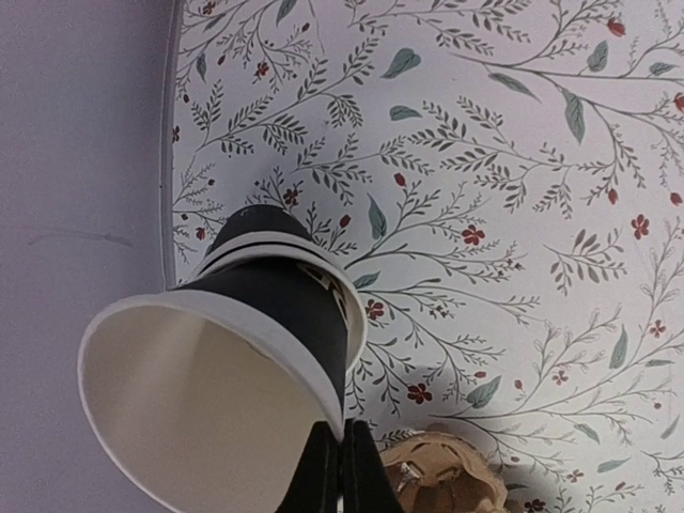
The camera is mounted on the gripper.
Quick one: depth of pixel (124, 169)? Approximately 328 millimetres.
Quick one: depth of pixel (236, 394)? Approximately 141 millimetres.
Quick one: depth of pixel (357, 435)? Approximately 81 millimetres.
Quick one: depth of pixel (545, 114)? Approximately 212 millimetres.
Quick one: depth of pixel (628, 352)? Approximately 205 millimetres.
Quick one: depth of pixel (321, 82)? Approximately 261 millimetres.
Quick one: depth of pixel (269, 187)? Approximately 285 millimetres.
